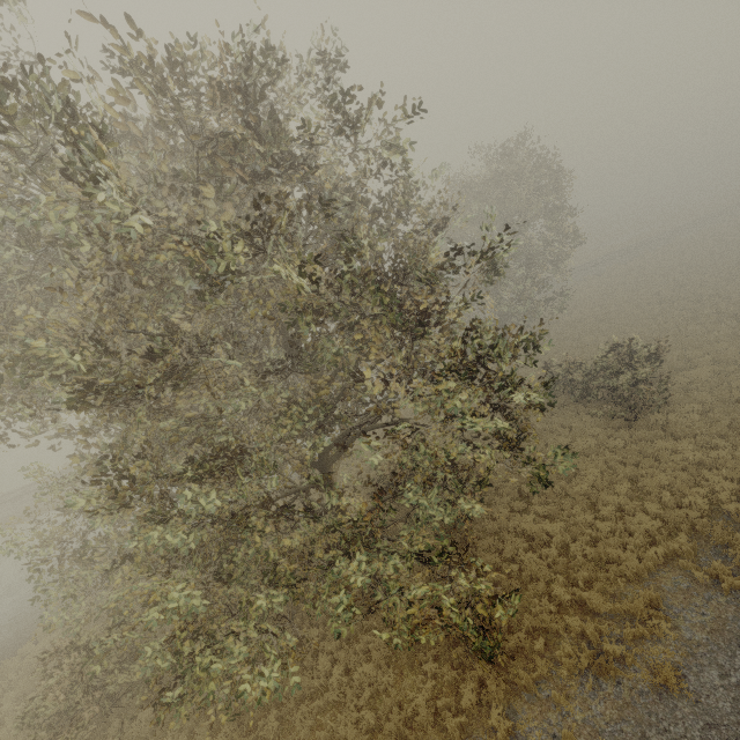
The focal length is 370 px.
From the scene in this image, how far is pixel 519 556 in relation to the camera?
12430mm

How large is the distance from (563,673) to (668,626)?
2.82 m

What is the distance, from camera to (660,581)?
10.5 metres

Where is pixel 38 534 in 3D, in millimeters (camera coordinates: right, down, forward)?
(-9562, 4756, 10680)

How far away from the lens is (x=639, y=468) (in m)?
14.2

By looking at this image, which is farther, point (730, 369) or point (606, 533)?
point (730, 369)

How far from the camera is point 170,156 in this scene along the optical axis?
18.7ft

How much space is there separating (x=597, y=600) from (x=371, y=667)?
6474 millimetres

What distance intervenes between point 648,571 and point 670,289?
27.8m

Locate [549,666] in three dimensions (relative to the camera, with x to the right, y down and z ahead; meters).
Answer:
(4.50, 7.43, 9.27)

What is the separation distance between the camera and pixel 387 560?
884 cm

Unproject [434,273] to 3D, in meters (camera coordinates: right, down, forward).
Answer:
(1.08, -1.62, 6.21)

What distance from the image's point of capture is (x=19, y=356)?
226 inches

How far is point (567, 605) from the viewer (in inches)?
410

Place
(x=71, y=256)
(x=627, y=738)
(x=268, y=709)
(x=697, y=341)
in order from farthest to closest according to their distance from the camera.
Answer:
1. (x=697, y=341)
2. (x=268, y=709)
3. (x=627, y=738)
4. (x=71, y=256)

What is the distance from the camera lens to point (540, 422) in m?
18.8

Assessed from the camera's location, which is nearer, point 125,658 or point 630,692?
point 630,692

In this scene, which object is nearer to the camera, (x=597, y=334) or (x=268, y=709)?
(x=268, y=709)

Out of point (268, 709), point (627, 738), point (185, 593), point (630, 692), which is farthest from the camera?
point (268, 709)

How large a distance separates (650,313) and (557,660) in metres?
26.0
